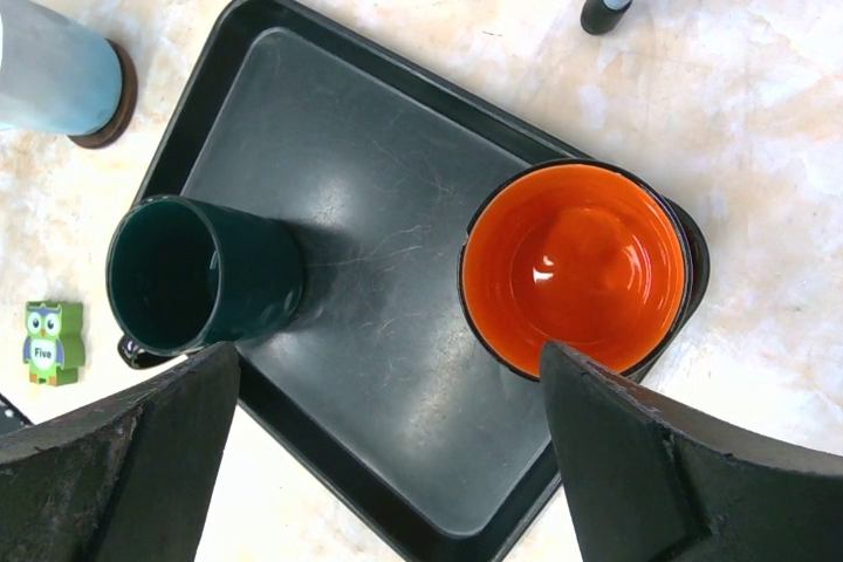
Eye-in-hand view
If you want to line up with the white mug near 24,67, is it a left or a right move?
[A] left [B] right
A
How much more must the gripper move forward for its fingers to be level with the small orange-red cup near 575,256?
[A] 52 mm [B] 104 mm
B
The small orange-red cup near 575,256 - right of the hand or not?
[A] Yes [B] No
A
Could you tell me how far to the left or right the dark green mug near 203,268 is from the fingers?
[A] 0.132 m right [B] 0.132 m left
B
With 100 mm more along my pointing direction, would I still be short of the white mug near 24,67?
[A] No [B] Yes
B
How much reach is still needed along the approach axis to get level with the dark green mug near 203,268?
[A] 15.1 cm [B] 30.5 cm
A
